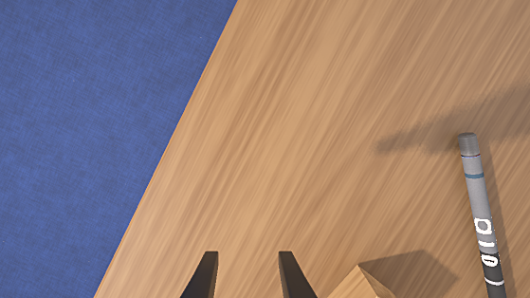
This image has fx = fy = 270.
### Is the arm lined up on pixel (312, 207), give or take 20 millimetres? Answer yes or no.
no

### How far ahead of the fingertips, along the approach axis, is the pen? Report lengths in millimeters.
56 millimetres

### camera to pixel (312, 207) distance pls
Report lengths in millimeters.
171 millimetres

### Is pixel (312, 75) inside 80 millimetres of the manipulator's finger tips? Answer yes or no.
no

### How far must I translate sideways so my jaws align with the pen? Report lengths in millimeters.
138 millimetres right

